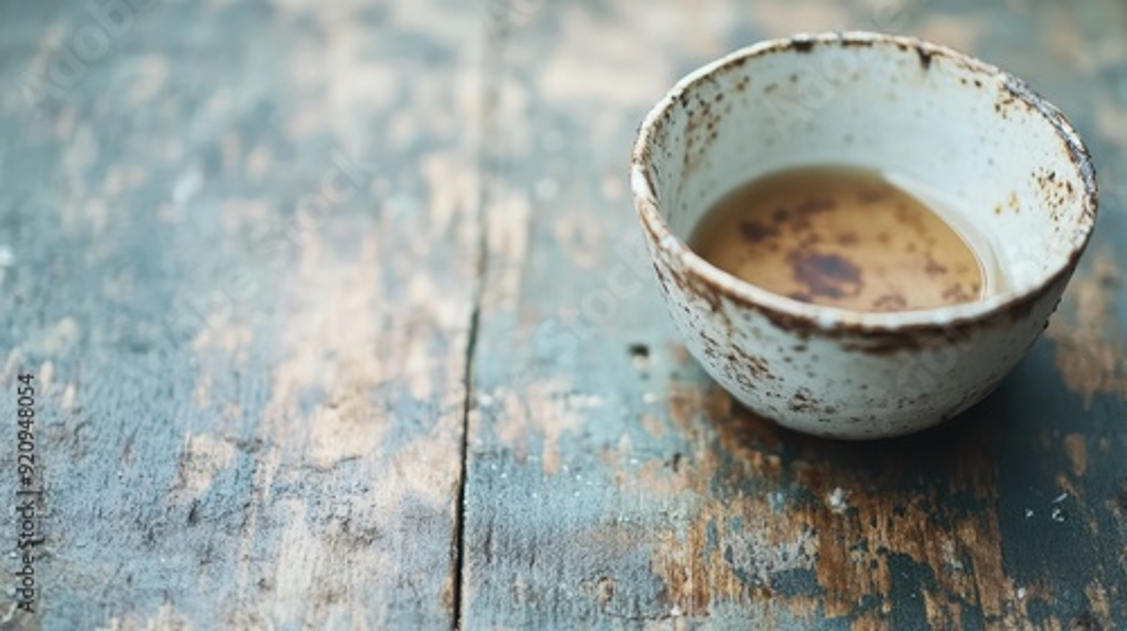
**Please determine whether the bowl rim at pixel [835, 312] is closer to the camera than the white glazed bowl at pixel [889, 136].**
yes

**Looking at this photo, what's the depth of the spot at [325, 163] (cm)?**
approximately 54.5 cm

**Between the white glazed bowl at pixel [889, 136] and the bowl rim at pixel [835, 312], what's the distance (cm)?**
approximately 11.0 cm

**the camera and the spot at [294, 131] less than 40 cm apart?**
no

